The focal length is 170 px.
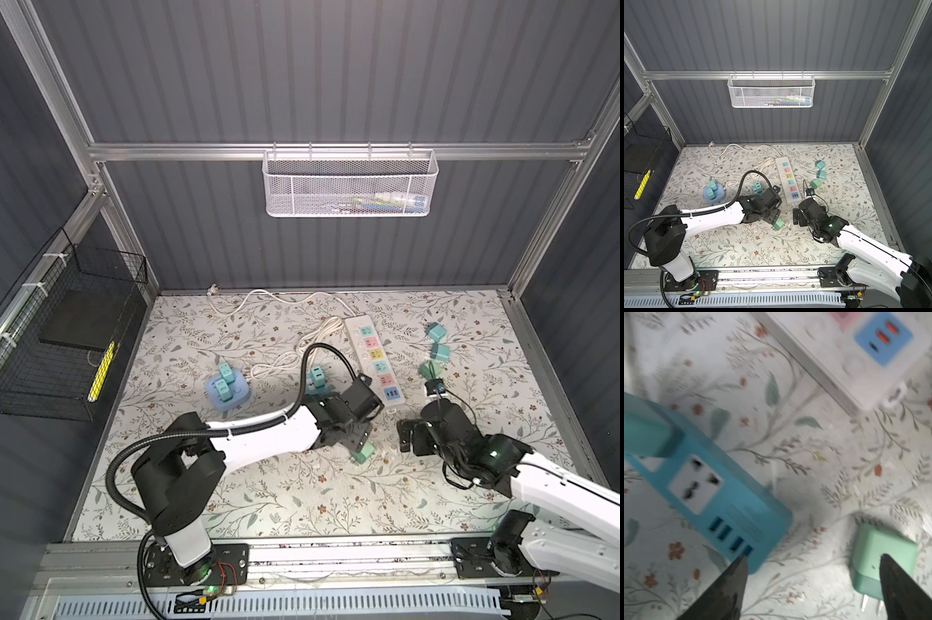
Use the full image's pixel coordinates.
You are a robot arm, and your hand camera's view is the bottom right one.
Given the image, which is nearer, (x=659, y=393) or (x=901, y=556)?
(x=901, y=556)

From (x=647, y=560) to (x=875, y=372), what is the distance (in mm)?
260

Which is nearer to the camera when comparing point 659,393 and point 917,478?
point 917,478

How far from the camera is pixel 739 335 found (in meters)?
0.185

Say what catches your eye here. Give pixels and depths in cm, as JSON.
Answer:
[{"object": "mint-green plug", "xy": [878, 546], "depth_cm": 11.8}]

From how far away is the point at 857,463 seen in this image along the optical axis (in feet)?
0.486

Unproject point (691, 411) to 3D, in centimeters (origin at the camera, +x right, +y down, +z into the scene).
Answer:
(-8.3, -5.1, 19.4)

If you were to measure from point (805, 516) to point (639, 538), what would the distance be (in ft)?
0.539

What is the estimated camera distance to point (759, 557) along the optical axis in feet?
0.449

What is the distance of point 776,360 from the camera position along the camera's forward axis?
17.3 cm

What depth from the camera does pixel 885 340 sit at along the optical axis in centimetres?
11.9

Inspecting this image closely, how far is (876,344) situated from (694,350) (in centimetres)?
17.7

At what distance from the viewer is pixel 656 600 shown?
191 millimetres

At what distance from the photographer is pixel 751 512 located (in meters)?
0.140

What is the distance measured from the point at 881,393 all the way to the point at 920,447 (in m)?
0.063

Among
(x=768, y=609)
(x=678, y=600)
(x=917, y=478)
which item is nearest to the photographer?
(x=917, y=478)

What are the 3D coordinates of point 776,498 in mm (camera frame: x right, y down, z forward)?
(1, 28, 166)

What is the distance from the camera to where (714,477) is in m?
0.150
